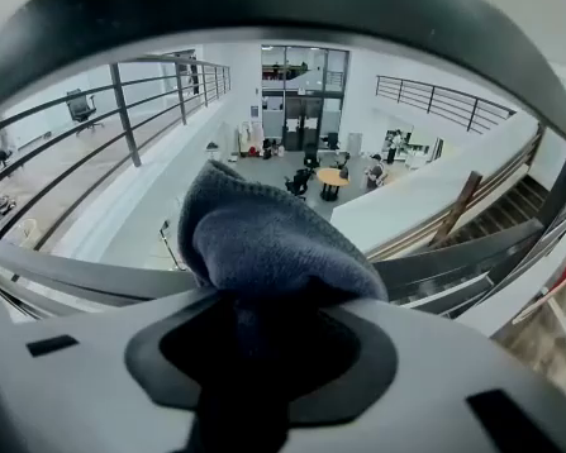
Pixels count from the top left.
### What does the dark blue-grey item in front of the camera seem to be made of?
It seems to be made of soft fabric.

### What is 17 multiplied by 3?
17 multiplied by 3 is 51.

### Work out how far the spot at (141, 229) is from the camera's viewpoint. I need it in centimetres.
The camera is 107 cm from the spot at (141, 229).

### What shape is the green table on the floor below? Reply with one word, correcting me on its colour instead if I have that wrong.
Orange

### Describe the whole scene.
The view looks down from an upper level into a bright, white-walled room with a grey floor. A round table with dark chairs and a couple of people sits below, with tall dark-framed glass doors at the far end. Black railings run along the upper level and a staircase is on the right, while a dark blue-grey piece of fabric is close to the camera.

